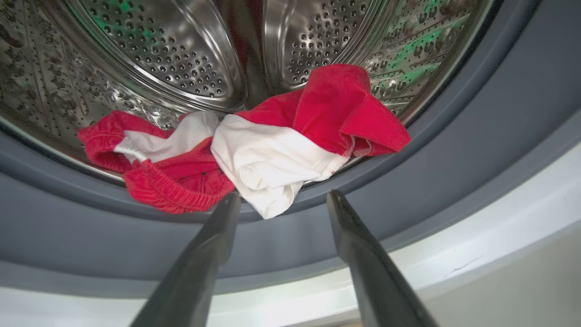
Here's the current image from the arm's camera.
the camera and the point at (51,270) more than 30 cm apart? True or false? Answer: false
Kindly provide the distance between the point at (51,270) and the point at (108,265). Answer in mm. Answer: Best guess: 29 mm.
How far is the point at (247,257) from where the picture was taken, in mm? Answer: 183 mm.
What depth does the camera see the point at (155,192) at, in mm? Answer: Close to 176 mm.
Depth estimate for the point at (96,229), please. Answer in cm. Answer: 14.6 cm or so.
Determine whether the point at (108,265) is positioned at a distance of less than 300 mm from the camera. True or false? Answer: true
